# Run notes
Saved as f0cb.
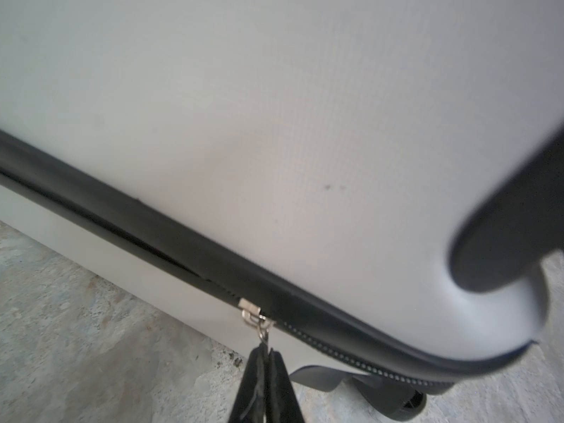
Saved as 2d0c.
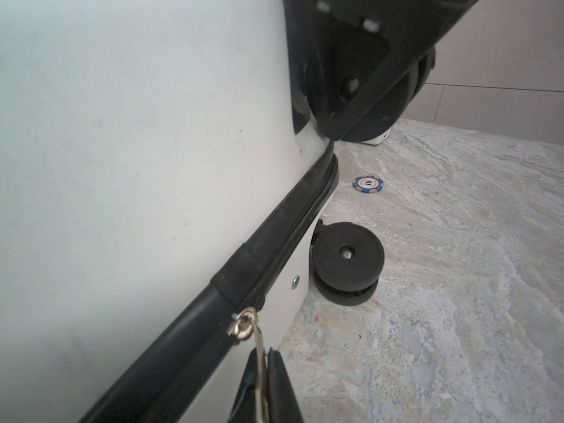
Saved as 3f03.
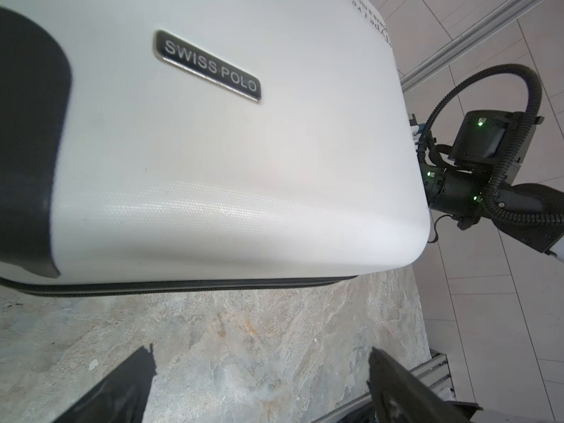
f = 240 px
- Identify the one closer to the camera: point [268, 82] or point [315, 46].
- Point [268, 82]
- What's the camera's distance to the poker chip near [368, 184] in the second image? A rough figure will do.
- 362 mm
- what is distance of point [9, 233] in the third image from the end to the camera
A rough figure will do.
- 175 mm
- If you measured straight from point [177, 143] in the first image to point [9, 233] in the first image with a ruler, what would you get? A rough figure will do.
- 231 mm
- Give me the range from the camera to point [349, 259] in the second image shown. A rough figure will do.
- 202 mm
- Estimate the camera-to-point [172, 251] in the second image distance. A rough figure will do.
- 70 mm
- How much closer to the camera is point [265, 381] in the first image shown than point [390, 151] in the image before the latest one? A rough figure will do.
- 362 mm
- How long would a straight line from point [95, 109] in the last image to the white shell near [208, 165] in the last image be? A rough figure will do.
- 46 mm
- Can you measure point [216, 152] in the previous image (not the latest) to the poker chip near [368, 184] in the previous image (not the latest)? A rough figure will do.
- 322 mm
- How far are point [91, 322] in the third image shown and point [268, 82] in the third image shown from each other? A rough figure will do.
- 262 mm
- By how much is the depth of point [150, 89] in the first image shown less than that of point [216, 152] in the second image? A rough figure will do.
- 21 mm
